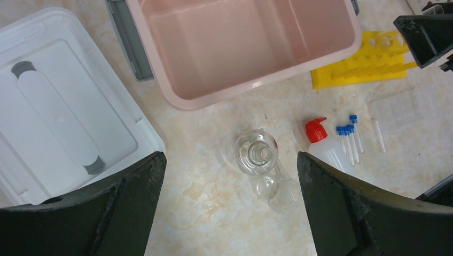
In which horizontal direction in the image should the gripper be moved to line up with the bottle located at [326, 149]?
right
With the bottle as the reference, is the pink bin located at [227, 46] to its left or right in the image?
left
On screen, must the pink bin located at [227, 46] move down or up to reach the bottle?
down
